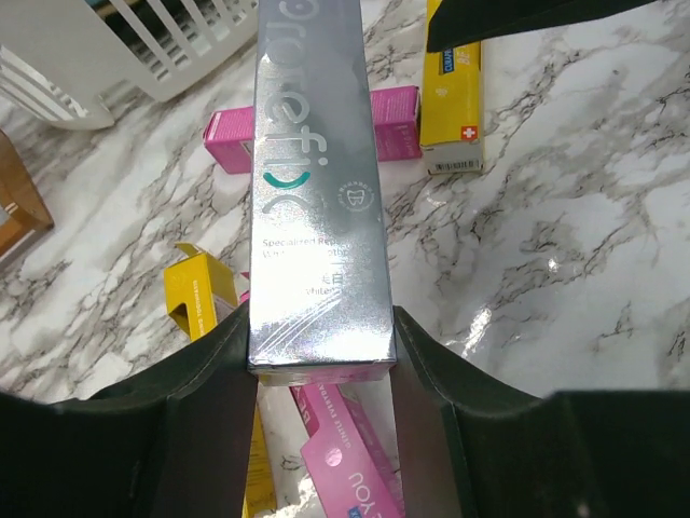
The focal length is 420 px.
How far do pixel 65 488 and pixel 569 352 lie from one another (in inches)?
9.34

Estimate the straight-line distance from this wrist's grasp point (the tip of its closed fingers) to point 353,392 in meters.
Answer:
0.114

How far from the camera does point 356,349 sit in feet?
0.384

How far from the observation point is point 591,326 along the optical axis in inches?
9.01

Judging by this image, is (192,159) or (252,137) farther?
(192,159)

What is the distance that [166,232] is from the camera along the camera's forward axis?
0.341 m

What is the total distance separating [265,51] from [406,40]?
0.231 m

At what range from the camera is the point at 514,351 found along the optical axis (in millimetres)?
235

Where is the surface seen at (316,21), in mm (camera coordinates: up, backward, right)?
(98, -169, -13)

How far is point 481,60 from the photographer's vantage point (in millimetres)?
318

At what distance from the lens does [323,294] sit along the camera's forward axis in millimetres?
123

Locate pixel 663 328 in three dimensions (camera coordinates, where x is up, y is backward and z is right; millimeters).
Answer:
(-34, -219, 166)

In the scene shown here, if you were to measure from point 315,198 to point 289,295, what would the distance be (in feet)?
0.110

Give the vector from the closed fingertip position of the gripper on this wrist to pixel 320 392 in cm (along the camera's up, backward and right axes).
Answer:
(-4.8, -6.9, -0.8)

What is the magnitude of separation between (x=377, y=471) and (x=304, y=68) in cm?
17.8

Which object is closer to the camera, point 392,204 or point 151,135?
point 392,204

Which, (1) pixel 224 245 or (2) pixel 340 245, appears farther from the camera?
(1) pixel 224 245

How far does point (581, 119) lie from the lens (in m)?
0.278

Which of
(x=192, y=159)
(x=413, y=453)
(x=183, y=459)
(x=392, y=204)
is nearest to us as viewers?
(x=183, y=459)

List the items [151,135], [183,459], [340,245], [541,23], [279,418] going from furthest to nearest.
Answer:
1. [151,135]
2. [279,418]
3. [541,23]
4. [340,245]
5. [183,459]

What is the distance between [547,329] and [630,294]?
0.048m

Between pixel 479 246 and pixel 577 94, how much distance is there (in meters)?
0.131

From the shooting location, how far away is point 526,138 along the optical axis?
0.284 metres

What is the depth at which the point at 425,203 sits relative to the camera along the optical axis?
28.6 centimetres

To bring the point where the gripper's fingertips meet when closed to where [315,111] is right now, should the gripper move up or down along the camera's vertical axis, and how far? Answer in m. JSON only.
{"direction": "up", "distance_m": 0.073}

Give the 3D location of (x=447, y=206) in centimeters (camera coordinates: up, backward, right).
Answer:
(3.8, -28.0, 6.6)

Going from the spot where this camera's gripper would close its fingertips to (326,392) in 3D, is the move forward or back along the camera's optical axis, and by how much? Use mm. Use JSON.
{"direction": "forward", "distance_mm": 69}
